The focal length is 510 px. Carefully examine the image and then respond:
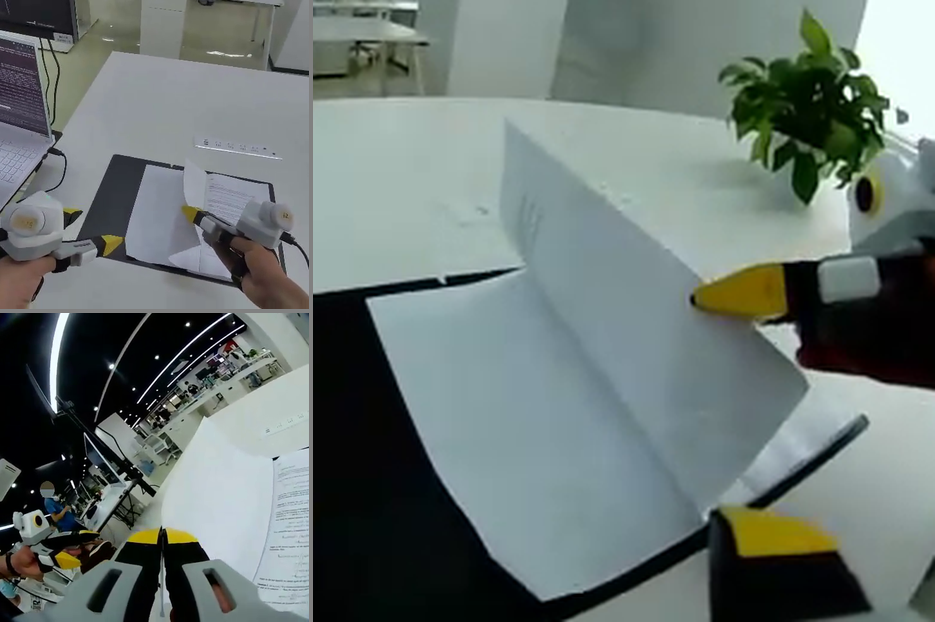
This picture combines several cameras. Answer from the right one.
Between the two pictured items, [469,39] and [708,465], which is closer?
[708,465]

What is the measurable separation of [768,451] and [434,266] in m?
0.35

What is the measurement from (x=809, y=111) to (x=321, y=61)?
4.75 meters

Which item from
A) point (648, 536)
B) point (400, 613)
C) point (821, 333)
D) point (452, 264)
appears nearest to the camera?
point (400, 613)

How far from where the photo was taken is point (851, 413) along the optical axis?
1.436ft

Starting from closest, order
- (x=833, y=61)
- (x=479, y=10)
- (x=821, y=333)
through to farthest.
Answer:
(x=821, y=333)
(x=833, y=61)
(x=479, y=10)

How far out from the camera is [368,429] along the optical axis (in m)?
0.29

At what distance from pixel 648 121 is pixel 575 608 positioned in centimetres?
127.2

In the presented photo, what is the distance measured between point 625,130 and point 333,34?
173.3 cm

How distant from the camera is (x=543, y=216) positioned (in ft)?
1.30

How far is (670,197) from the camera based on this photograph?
2.666 ft

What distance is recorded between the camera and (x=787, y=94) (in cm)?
91.4

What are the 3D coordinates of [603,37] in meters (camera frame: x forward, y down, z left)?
(3.237, -1.944, 0.067)

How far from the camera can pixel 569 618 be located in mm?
236

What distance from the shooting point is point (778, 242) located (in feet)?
2.56

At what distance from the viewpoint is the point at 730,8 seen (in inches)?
102.05

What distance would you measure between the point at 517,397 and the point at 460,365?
0.05 meters

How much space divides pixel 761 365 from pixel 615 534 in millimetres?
131

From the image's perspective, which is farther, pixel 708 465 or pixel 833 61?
pixel 833 61

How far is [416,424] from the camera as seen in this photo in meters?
0.31

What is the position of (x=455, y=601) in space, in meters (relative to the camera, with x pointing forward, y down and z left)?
(0.223, 0.155, 0.080)

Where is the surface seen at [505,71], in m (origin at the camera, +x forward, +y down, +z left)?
(2.759, -1.465, 0.669)
